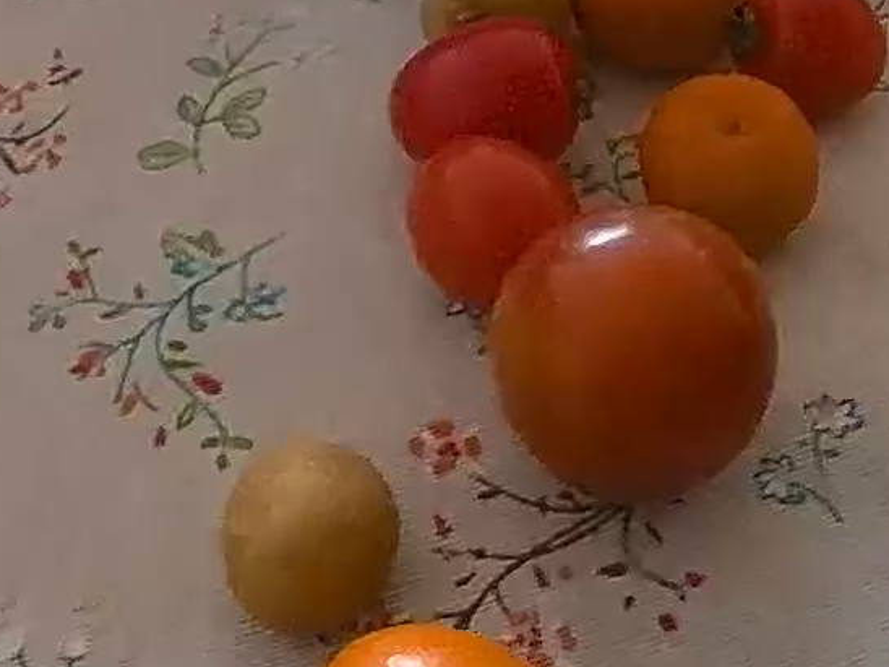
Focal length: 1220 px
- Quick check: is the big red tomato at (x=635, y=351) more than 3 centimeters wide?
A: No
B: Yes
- B
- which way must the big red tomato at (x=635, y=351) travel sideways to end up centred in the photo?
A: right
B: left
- B
